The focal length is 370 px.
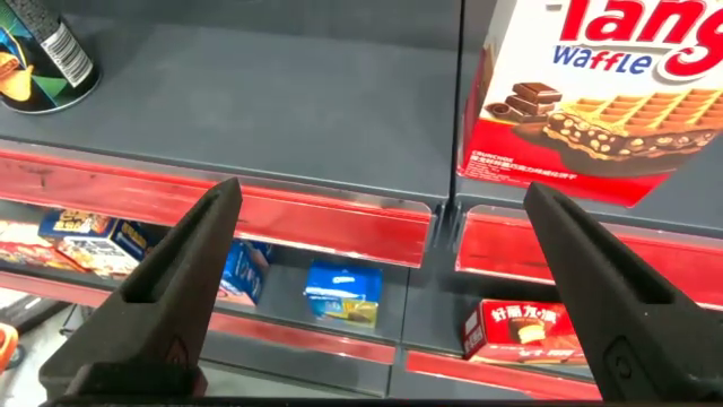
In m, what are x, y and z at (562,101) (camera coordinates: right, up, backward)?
(0.087, 0.044, -0.156)

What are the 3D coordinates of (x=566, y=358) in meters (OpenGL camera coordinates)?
(0.274, -0.203, -0.480)

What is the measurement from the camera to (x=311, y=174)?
225 mm

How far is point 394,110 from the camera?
25.0cm

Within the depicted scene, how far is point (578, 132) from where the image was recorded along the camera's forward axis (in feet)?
0.549

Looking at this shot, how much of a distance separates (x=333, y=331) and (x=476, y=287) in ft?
0.780

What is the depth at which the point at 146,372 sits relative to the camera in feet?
0.207

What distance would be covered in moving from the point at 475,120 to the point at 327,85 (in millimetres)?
123

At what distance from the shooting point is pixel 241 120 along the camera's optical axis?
25.0 centimetres

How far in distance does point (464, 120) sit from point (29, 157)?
286mm

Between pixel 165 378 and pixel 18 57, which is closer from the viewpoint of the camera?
pixel 165 378

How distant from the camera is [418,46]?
0.284 meters

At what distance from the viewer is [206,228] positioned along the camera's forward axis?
96mm

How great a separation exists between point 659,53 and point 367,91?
16.7 cm

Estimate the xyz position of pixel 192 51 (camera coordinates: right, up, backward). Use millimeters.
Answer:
(-131, 121, -290)

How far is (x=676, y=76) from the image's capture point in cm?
13.5

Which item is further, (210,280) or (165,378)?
(210,280)

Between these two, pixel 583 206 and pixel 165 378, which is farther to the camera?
pixel 583 206

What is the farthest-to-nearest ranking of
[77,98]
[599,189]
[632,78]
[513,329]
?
[513,329], [77,98], [599,189], [632,78]

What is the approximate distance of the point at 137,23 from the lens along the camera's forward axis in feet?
1.024

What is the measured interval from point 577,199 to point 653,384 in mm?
158

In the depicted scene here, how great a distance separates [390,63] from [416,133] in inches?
2.80

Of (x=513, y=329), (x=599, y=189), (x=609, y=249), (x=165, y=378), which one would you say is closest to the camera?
(x=165, y=378)
